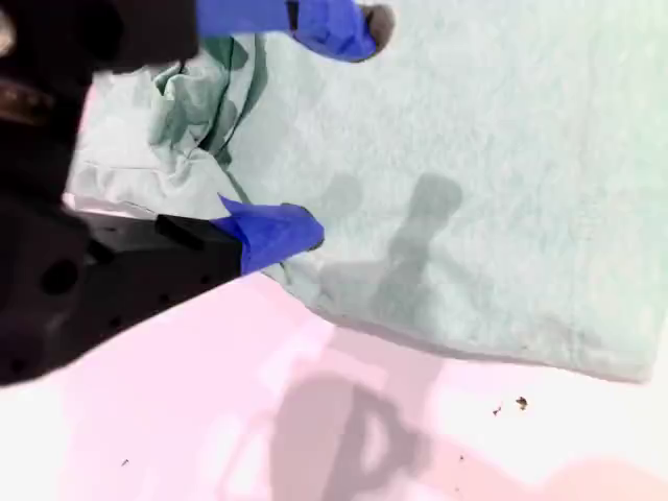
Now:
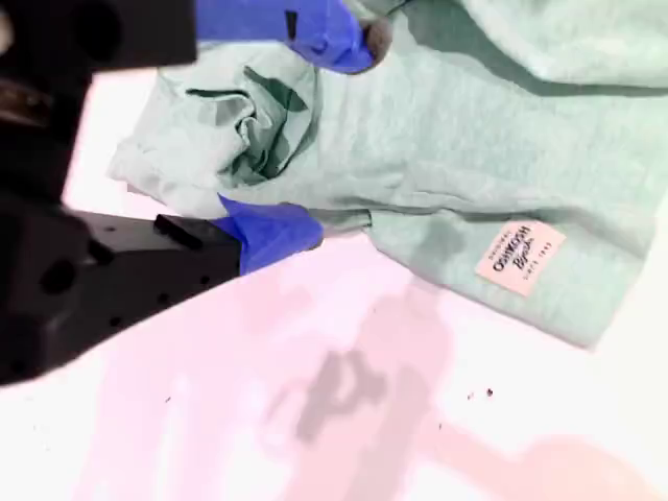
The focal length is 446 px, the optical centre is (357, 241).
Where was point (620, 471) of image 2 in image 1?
out of view
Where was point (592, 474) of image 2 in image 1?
out of view
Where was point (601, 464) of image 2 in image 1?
out of view
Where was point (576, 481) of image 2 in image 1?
out of view
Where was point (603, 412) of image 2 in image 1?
out of view
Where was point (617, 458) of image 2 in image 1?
out of view
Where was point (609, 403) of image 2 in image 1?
out of view
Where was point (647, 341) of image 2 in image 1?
out of view
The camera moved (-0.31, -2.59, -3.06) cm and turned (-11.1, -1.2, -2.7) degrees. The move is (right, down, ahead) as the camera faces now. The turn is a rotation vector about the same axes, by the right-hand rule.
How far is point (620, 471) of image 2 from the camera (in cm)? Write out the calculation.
Same point in image 1: out of view, so can't triangulate
Depth: about 12.6 cm
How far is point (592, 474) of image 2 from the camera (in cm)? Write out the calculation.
Same point in image 1: out of view, so can't triangulate
Depth: about 13.0 cm
